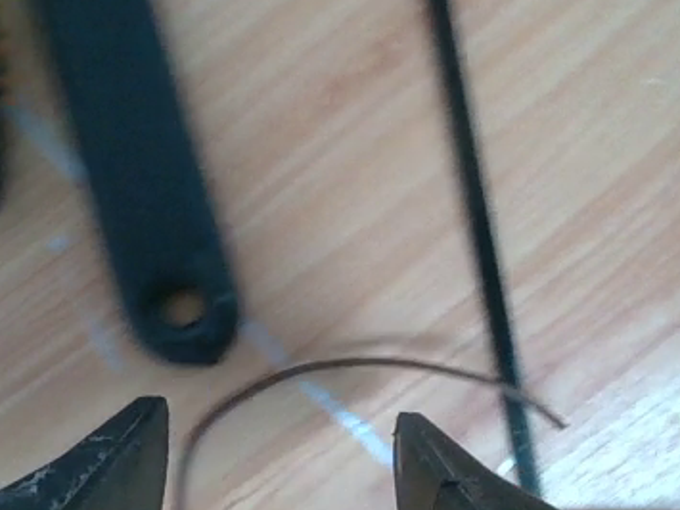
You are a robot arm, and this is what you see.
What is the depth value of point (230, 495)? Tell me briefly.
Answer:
The camera is separated from point (230, 495) by 16.1 centimetres.
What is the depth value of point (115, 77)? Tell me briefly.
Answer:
The camera is separated from point (115, 77) by 13.9 centimetres.
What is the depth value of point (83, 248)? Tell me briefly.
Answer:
The camera is separated from point (83, 248) by 14.9 centimetres.
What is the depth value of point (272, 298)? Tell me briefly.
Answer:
The camera is separated from point (272, 298) by 15.6 centimetres.
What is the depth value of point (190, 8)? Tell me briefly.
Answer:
The camera is separated from point (190, 8) by 14.6 centimetres.
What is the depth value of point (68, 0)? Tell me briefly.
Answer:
The camera is separated from point (68, 0) by 13.6 centimetres.
